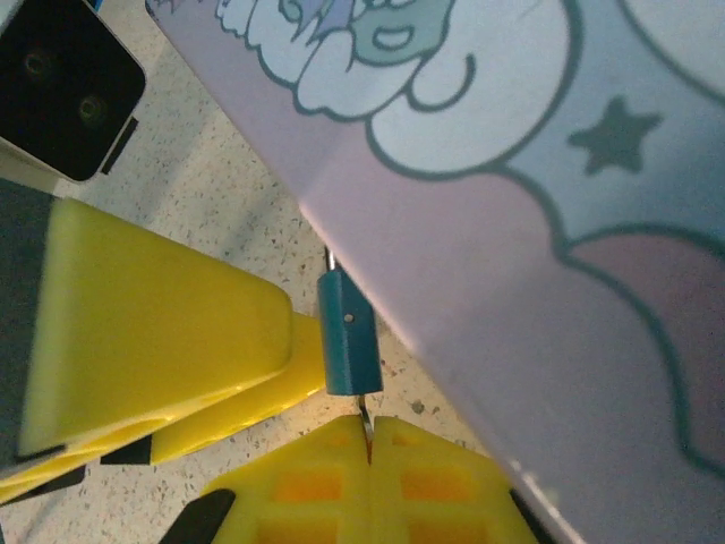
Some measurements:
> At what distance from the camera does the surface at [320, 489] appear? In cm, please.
7.2 centimeters, roughly.
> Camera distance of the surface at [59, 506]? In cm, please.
Close to 22.9 centimeters.
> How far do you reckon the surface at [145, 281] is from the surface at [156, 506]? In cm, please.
Close to 15.6 centimeters.
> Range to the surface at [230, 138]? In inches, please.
About 8.8 inches.
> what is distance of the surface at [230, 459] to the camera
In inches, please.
That's 6.2 inches.
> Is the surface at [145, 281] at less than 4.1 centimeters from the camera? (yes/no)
no
